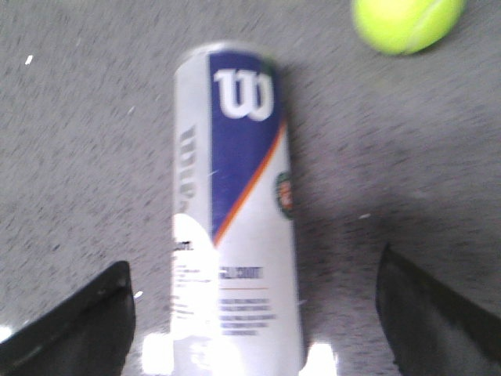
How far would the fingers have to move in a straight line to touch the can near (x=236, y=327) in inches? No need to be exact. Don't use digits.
four inches

